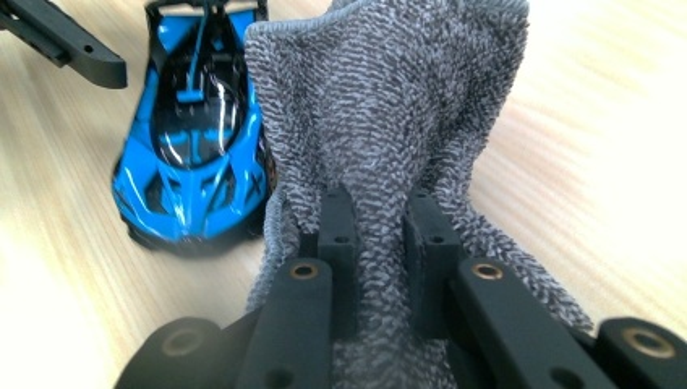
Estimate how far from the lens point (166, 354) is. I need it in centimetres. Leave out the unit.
5.3
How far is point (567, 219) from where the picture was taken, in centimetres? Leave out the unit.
16.3
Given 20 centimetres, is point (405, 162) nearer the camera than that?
Yes.
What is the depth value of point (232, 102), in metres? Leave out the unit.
0.168
